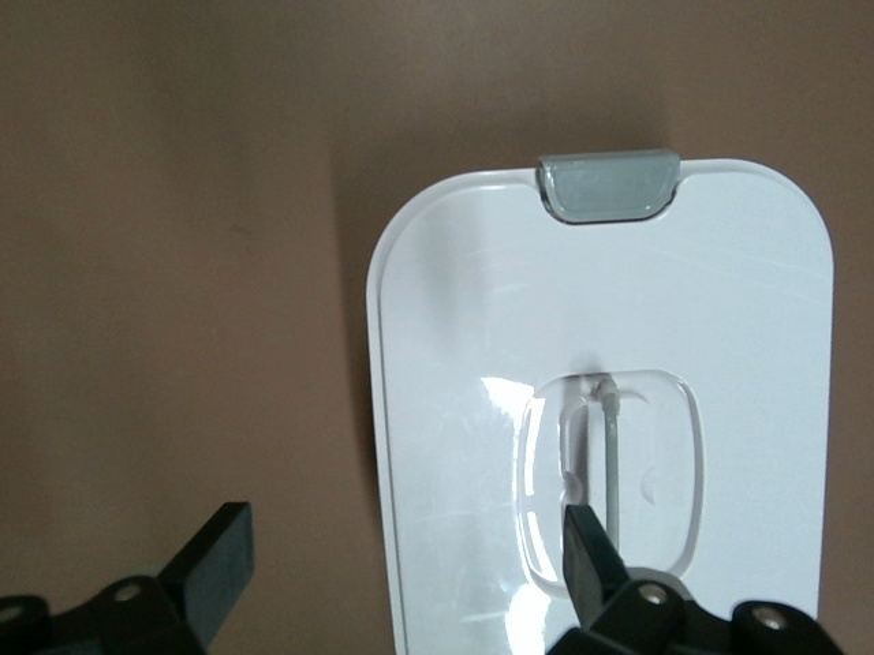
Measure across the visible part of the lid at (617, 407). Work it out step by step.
Physical size ≈ 23.6 cm
Edge pixels: (376, 419), (826, 397)
Apparent size = √((826 − 376)² + (419 − 397)²) = 451 px
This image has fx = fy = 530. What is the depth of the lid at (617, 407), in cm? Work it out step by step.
Depth = focal length × physical size ÷ apparent size = 530 × 23.6 ÷ 451 = 27.7 cm
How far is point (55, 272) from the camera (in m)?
0.394
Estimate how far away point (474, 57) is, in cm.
38.5
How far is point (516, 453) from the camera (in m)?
0.272
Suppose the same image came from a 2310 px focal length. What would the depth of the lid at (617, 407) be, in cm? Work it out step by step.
Depth = focal length × physical size ÷ apparent size = 2310 × 23.6 ÷ 451 = 120.9 cm
